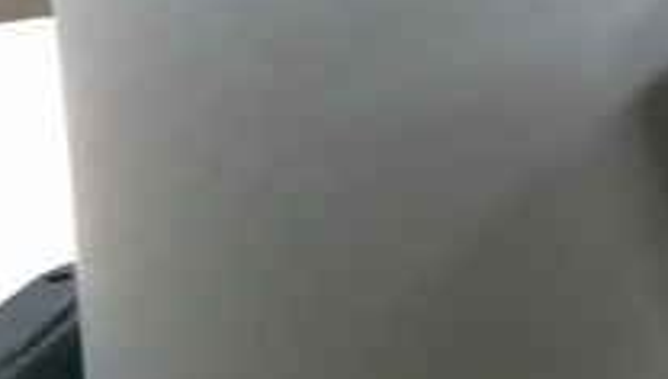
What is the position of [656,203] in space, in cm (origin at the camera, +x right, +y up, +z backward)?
(1.5, -0.1, -3.2)

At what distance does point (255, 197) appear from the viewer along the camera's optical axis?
38mm

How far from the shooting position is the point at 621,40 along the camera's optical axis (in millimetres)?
33

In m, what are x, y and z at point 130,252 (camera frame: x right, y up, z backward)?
(-0.014, -0.004, -0.051)

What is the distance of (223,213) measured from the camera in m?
0.039

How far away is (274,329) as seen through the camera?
0.040 meters

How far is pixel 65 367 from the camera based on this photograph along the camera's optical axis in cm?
8.2

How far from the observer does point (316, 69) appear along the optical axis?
37 mm

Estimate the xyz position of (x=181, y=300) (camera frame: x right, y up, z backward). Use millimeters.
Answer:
(-10, -7, -47)

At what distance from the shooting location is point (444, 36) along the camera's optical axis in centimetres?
3.2

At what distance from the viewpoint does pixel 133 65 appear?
1.78 inches

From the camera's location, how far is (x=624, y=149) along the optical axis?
0.032m
